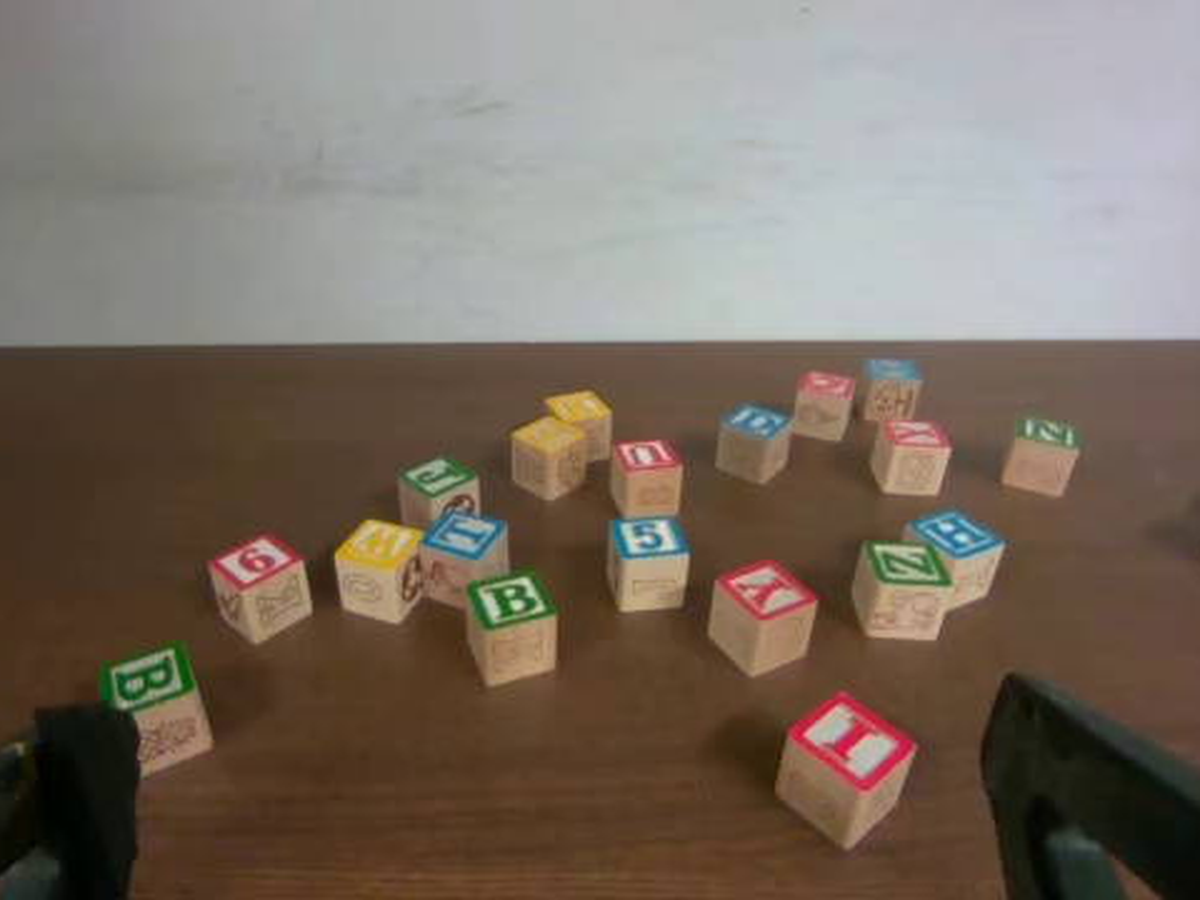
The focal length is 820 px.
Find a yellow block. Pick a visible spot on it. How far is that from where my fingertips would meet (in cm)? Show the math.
Where the fingertips would meet: at (527, 739), depth ≈ 9.5 cm
Yellow block: at (381, 546), depth ≈ 35.7 cm
Ahead = object depth − fingertip depth = 35.7 − 9.5 = 26.2 cm
Right of the fingertips ≈ -6.7 cm
Down from the fingertips ≈ 0.8 cm
Total distance = √(ahead² + right² + down²) = √(26.2² + (-6.7)² + 0.8²) = 27.1 cm
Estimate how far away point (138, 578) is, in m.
0.388
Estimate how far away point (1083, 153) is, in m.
0.552
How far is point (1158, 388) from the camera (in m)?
0.553
